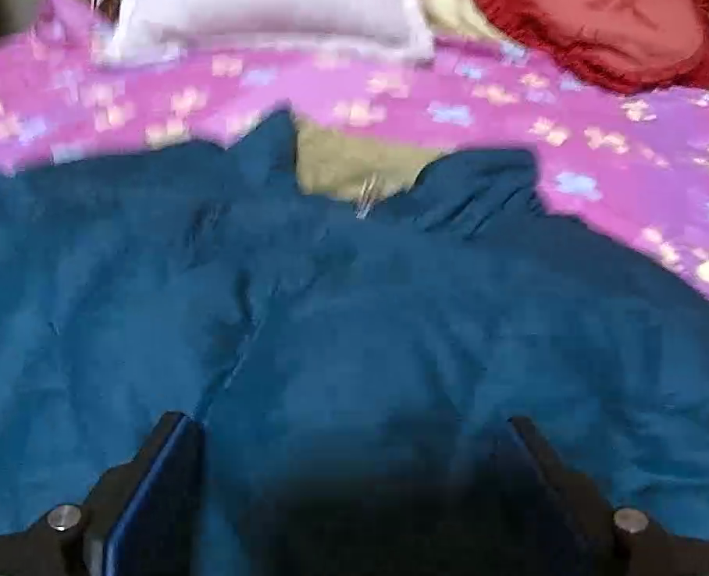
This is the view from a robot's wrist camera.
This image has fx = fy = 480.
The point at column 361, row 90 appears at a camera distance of 420 mm.
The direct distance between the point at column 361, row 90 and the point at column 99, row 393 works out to 375 mm.
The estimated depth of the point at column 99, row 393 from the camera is 124 mm.
